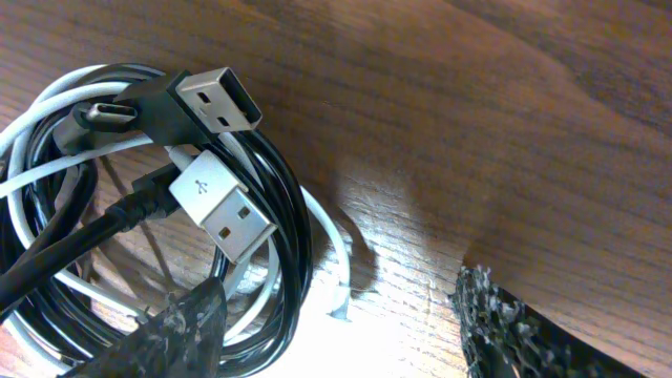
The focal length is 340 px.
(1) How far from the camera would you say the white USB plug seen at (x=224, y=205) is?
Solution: 0.083 m
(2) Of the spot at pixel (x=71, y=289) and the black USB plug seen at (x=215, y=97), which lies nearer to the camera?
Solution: the black USB plug seen at (x=215, y=97)
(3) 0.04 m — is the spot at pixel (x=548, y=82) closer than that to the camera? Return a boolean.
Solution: false
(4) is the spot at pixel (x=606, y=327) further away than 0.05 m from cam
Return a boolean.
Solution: true
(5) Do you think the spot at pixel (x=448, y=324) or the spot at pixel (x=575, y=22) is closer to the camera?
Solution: the spot at pixel (x=575, y=22)
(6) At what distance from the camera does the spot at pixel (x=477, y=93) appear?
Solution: 0.081 m
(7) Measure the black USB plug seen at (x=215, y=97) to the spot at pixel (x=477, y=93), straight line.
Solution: 0.060 m
